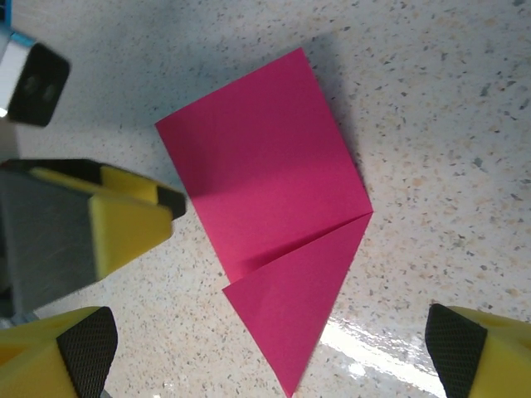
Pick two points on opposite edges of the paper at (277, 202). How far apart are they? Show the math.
Real span: about 14.5 cm
Endpoints: (224, 87), (329, 314)
Span in the image = sqrt((329 - 224)^2 + (314 - 87)^2) = 250 px
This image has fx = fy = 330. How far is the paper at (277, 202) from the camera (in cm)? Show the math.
Depth = focal length * real span / span in the image = 330 * 14.5 / 250 = 19.1 cm
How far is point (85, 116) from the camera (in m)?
0.39
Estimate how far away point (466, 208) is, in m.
0.15
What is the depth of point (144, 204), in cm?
14.8
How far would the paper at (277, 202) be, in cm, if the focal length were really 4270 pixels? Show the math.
Depth = focal length * real span / span in the image = 4270 * 14.5 / 250 = 247.7 cm
